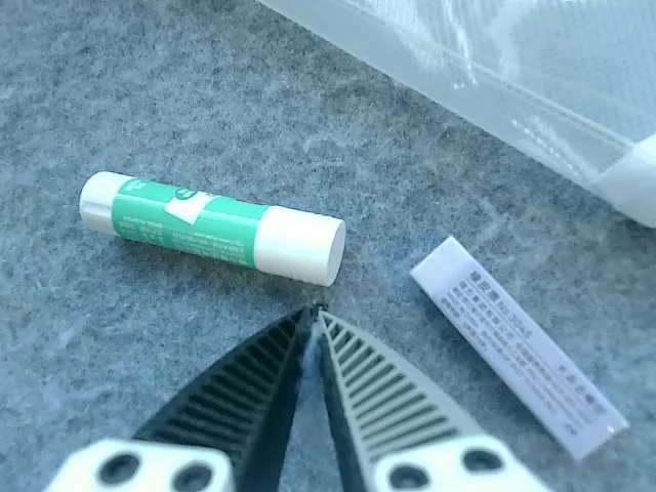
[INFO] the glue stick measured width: 20 mm
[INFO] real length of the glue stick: 88 mm
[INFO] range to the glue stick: 142 mm
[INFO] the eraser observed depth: 125 mm
